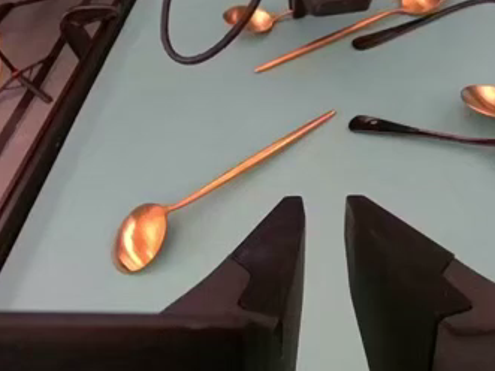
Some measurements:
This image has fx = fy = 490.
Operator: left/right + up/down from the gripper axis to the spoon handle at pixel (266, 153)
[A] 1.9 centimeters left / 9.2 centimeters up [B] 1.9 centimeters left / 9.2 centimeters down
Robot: [B]
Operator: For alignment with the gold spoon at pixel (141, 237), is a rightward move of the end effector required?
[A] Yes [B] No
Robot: [B]
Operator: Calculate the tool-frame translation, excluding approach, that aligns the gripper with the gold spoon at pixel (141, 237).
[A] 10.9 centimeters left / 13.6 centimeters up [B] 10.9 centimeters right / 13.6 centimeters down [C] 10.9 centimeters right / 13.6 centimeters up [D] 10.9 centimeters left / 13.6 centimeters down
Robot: [D]
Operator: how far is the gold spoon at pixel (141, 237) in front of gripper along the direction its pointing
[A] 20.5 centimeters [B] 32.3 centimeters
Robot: [A]
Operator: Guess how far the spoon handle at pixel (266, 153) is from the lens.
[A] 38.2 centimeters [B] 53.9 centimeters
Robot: [A]
